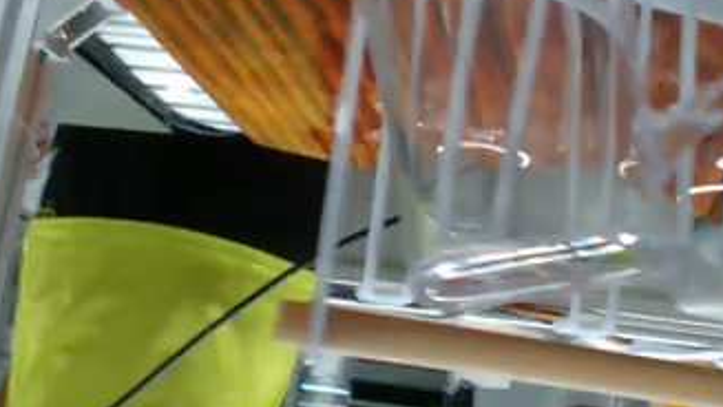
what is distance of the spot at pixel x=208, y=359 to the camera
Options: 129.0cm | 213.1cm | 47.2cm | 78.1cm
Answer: 129.0cm
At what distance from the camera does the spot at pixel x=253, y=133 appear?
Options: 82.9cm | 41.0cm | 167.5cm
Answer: 82.9cm
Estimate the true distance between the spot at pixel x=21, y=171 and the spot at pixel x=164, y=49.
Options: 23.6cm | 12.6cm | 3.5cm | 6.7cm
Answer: 12.6cm
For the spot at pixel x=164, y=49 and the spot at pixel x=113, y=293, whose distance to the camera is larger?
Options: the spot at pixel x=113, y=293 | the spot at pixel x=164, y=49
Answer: the spot at pixel x=113, y=293
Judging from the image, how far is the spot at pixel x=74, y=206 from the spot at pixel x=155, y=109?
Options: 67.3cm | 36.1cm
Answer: 67.3cm
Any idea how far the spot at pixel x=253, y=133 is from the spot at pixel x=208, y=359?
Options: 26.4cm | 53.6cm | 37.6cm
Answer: 53.6cm
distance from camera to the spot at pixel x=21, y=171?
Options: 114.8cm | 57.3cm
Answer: 57.3cm
